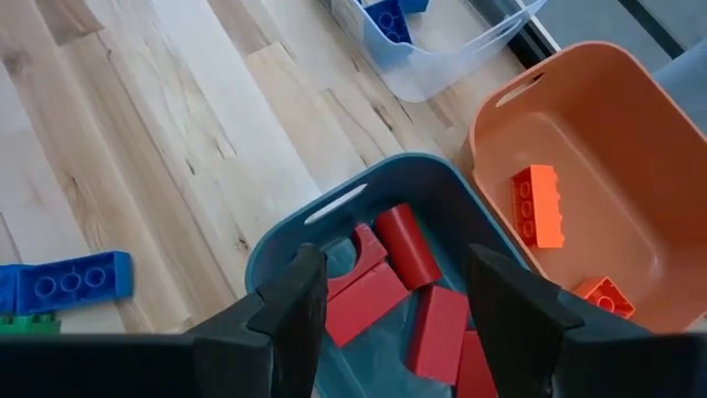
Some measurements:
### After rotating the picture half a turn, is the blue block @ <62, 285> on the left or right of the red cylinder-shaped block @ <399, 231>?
right

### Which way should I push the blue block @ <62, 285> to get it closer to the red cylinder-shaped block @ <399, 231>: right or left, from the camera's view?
right

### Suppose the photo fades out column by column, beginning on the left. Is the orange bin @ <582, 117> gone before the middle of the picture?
no

